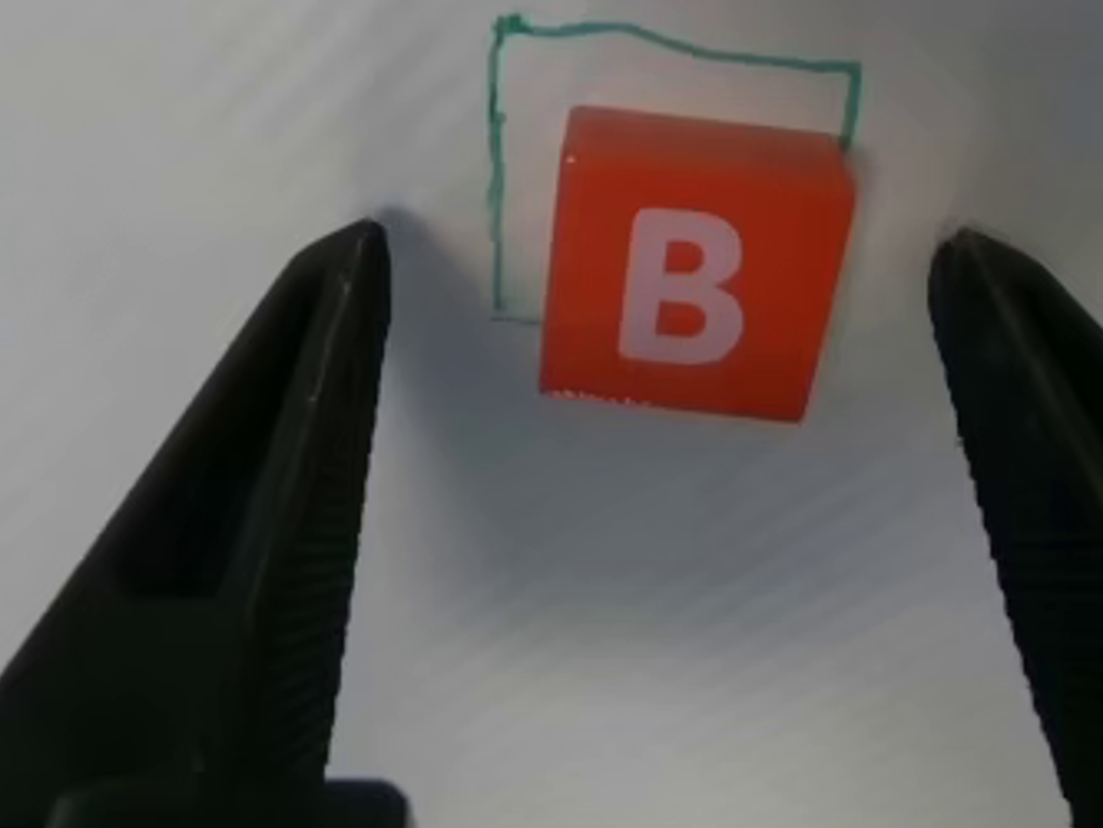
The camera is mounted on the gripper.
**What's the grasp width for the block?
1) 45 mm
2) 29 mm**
2)

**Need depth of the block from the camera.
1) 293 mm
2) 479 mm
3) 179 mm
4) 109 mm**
4)

